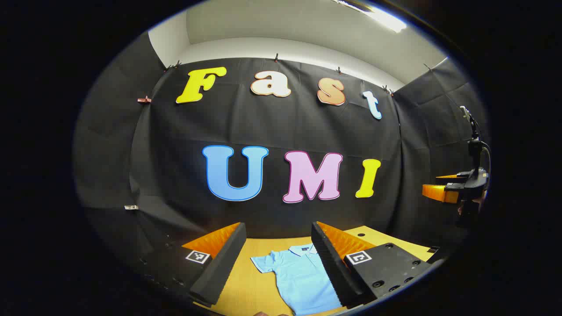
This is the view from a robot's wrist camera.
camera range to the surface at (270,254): 60 cm
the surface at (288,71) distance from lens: 74 cm
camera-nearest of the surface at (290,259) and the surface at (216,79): the surface at (290,259)
